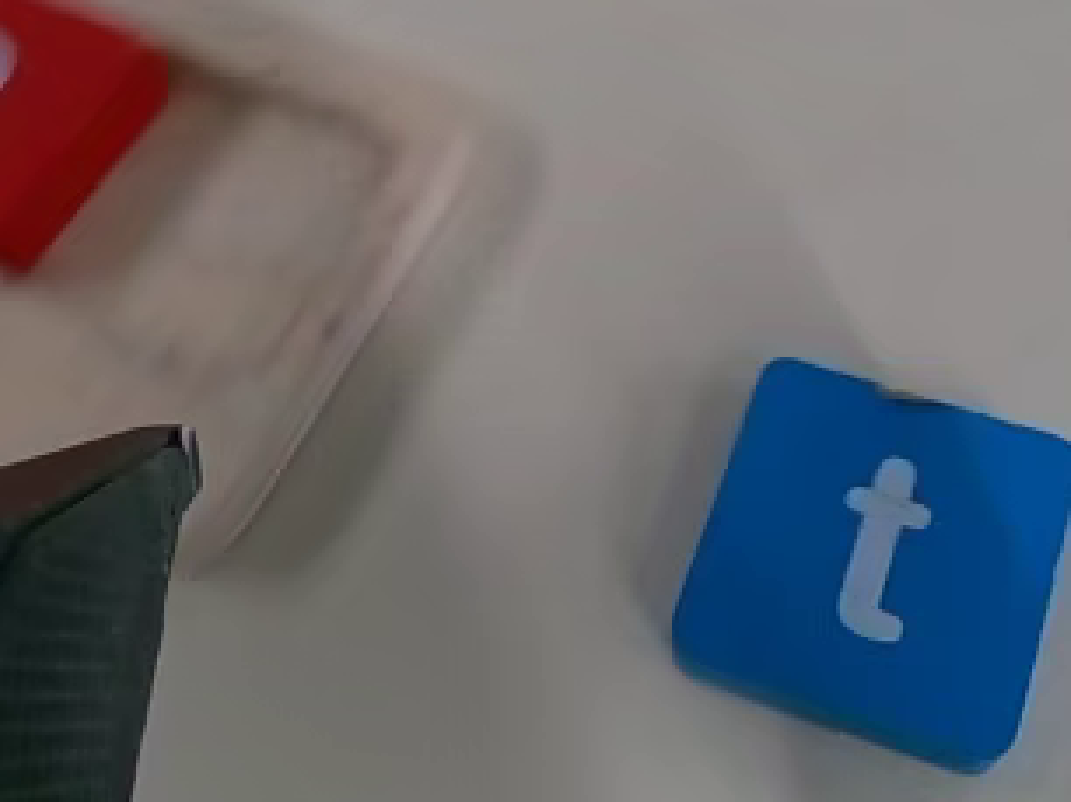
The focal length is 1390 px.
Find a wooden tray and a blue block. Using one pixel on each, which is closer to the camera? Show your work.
Wooden tray: pixel (208, 302), depth ≈ 15.5 cm
Blue block: pixel (876, 558), depth ≈ 13.1 cm
Comparison: 13.1 < 15.5
Closer to the camera: blue block
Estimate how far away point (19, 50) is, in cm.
16.1
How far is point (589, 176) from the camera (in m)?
0.16
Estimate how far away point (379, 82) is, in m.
0.17
